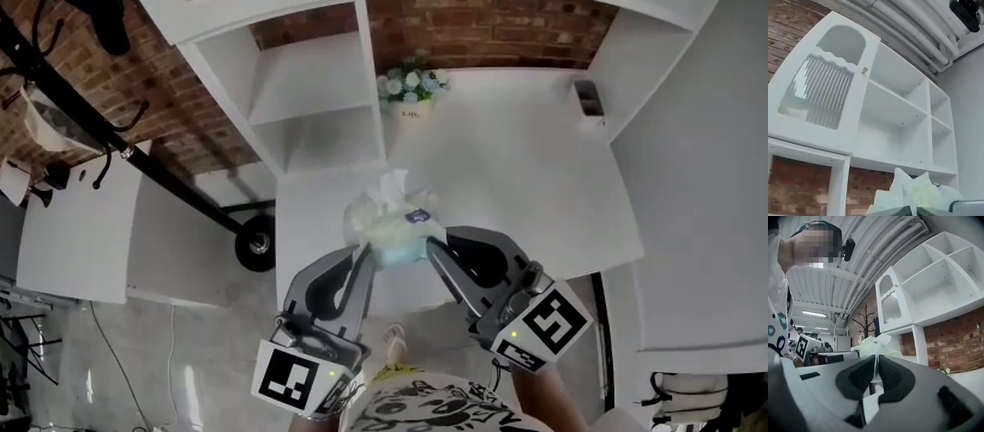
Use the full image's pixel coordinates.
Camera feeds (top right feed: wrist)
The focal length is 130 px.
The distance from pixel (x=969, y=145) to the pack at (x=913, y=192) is one hundred fourteen centimetres.
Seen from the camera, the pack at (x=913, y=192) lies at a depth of ten centimetres.
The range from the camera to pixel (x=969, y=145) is ninety centimetres.
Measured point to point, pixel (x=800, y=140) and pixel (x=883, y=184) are fifty-seven centimetres apart.
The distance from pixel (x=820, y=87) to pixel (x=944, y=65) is one hundred forty-five centimetres.
